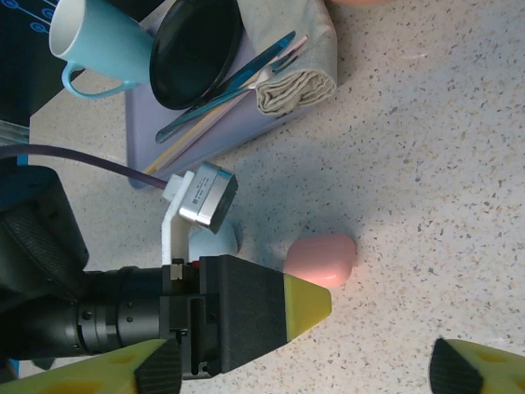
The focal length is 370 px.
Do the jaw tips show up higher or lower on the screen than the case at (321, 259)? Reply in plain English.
In the shot, the jaw tips appear lower than the case at (321, 259).
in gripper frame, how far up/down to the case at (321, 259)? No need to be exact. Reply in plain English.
For the arm to point straight at the case at (321, 259), its up/down shift in the gripper frame is 8 cm down.
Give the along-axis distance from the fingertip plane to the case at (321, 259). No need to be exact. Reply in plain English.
In the gripper's forward direction, the gap from the tips to the case at (321, 259) measures 17 cm.
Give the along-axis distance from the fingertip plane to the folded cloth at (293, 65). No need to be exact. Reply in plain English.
In the gripper's forward direction, the gap from the tips to the folded cloth at (293, 65) measures 24 cm.
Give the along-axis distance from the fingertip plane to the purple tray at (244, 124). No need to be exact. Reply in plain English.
In the gripper's forward direction, the gap from the tips to the purple tray at (244, 124) measures 31 cm.
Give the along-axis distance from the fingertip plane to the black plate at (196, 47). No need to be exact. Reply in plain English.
In the gripper's forward direction, the gap from the tips to the black plate at (196, 47) measures 39 cm.
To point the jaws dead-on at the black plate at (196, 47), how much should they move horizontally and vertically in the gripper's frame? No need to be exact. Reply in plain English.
The alignment correction needed for the black plate at (196, 47) in the gripper's own frame is 12 cm to the left and 7 cm up.
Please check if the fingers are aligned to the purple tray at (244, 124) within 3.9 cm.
no
